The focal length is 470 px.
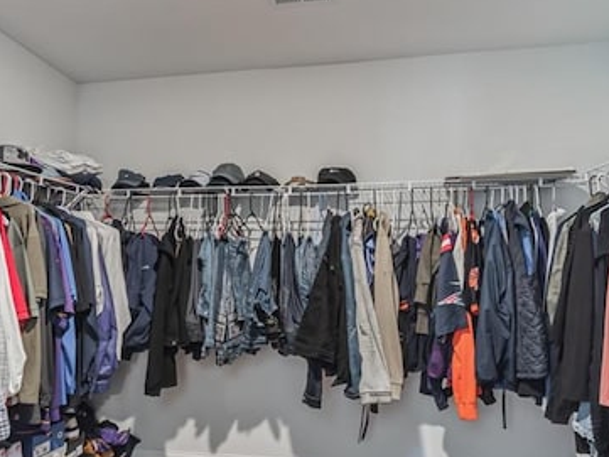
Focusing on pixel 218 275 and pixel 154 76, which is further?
pixel 154 76

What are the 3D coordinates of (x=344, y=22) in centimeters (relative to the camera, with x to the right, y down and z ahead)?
(20, -108, 262)

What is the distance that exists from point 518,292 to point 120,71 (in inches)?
109

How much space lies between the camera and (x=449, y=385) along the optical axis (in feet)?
7.82

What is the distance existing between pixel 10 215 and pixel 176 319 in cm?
107

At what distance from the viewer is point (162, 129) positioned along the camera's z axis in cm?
320

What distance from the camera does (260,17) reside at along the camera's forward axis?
99.7 inches

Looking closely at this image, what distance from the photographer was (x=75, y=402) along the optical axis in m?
2.21

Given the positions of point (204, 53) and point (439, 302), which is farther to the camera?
point (204, 53)

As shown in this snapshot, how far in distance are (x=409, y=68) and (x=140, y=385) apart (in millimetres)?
2692

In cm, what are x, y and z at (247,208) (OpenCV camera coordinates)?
(-39, -12, 304)

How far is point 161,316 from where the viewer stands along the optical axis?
2617mm

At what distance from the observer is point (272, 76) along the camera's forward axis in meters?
3.14

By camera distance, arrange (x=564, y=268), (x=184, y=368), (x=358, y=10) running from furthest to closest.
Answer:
(x=184, y=368), (x=358, y=10), (x=564, y=268)

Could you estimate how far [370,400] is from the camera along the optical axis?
2329mm

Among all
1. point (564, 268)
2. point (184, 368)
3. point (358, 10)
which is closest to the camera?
point (564, 268)

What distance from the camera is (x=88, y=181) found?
9.09ft

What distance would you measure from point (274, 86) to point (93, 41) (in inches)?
44.0

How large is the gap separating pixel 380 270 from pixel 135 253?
4.64ft

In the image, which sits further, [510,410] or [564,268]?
[510,410]

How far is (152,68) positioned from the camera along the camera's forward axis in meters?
3.09

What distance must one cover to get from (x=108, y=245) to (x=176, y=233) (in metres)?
0.47

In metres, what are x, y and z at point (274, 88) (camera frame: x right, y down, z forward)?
(-0.22, -0.90, 3.13)
